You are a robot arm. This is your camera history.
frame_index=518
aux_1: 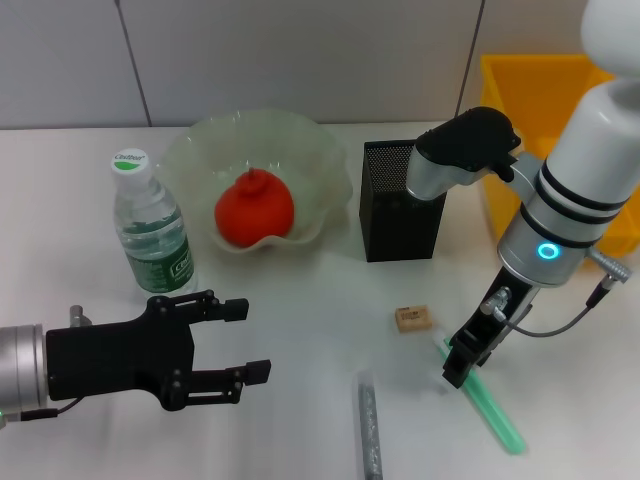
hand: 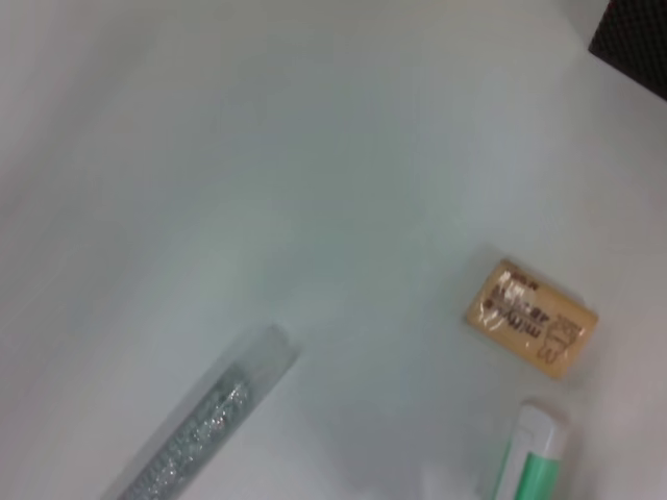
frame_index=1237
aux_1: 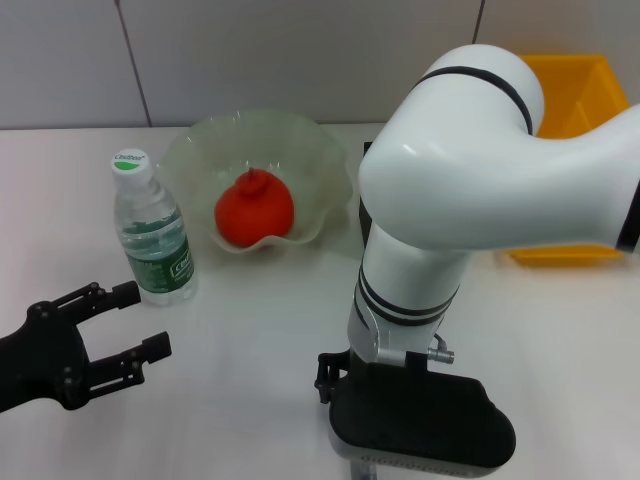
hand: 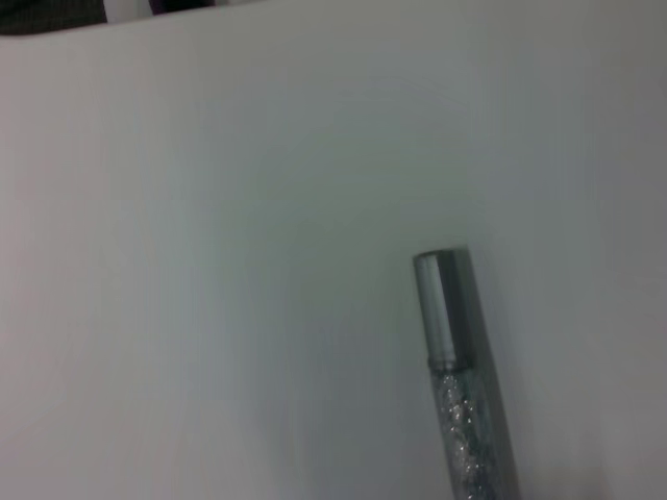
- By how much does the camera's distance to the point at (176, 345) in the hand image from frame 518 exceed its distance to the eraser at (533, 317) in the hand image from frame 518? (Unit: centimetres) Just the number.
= 3.0
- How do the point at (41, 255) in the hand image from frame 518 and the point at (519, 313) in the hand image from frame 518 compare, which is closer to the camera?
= point at (519, 313) in the hand image from frame 518
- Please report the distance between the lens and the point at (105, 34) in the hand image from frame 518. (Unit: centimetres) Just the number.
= 23.1
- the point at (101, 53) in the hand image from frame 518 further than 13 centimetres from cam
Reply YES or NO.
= YES
